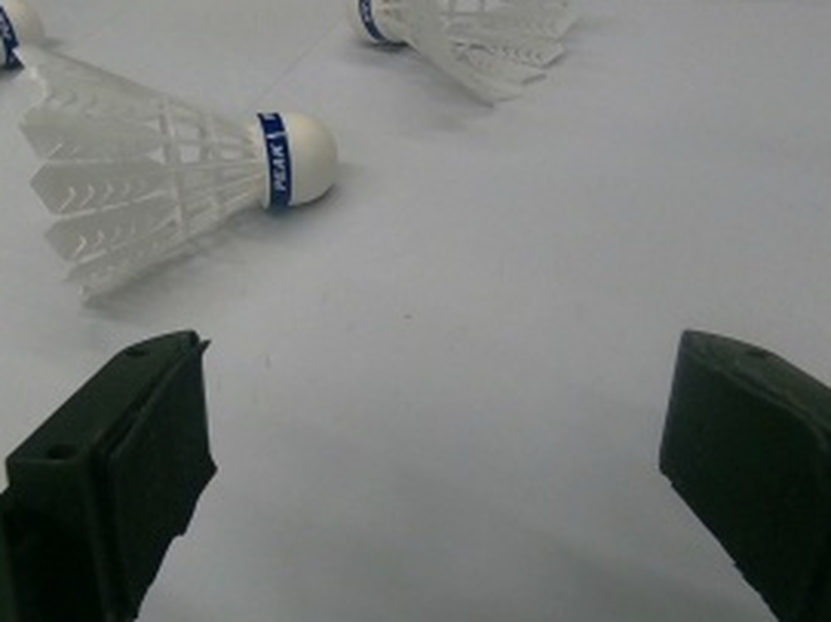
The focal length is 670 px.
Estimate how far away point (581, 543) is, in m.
0.120
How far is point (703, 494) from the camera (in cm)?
8.9
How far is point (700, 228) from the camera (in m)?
0.167
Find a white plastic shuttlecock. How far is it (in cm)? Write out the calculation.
Pixel: (154, 166)
Edges: (136, 277), (180, 101)
Apparent span = √((180 - 136)² + (277 - 101)²) = 181 px
Real span ≈ 4.6 cm
Distance from the camera = focal length · real span / apparent span = 670 · 4.6 / 181 = 17.0 cm
